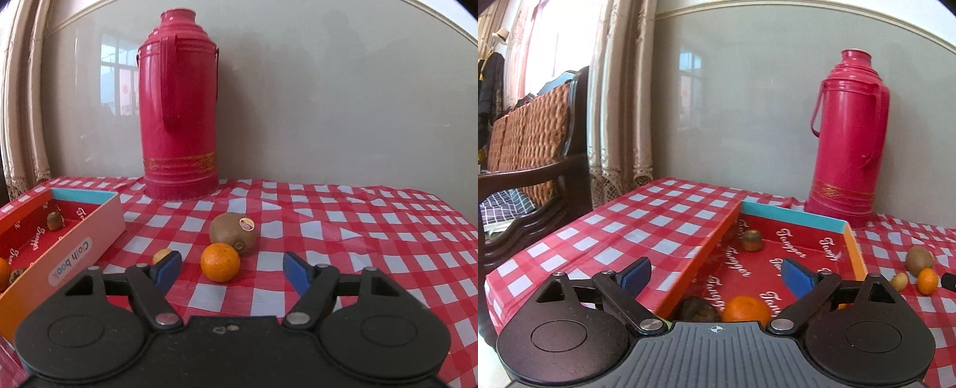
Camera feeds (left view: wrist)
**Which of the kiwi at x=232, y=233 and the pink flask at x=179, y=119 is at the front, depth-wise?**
the kiwi

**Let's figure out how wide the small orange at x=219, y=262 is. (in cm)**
3.8 cm

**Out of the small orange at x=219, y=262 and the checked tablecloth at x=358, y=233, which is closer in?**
the small orange

